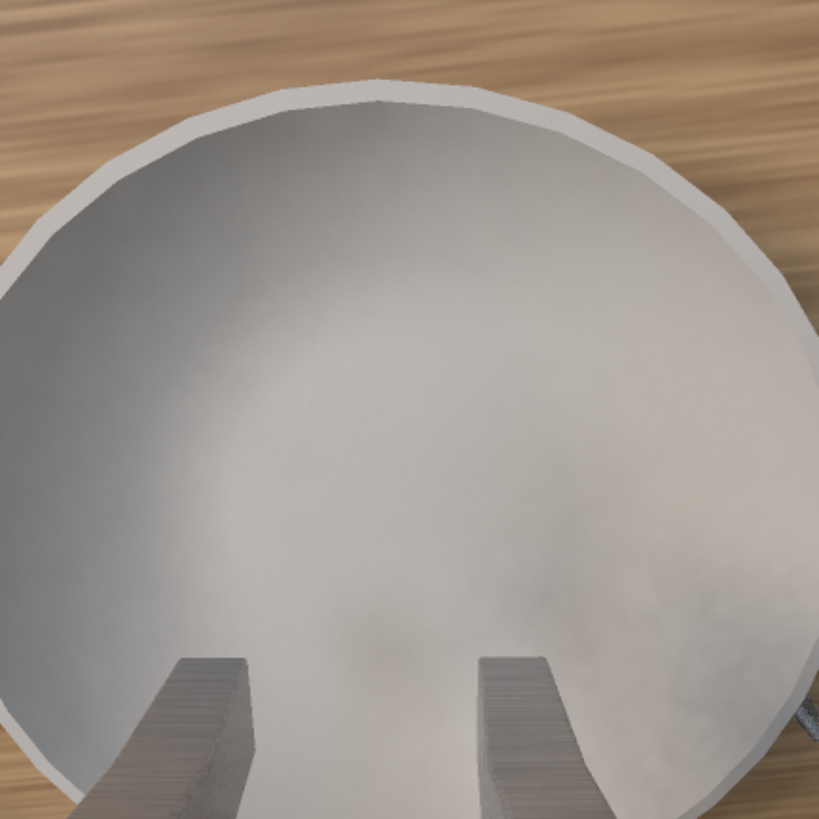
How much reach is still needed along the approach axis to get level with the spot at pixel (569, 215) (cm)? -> 5 cm
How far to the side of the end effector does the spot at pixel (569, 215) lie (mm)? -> Right by 33 mm
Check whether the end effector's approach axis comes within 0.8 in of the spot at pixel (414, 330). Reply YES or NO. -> NO
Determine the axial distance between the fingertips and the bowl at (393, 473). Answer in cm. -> 7 cm
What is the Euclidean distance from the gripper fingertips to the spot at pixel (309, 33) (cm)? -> 12 cm
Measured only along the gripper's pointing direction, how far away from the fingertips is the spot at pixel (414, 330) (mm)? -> 68 mm
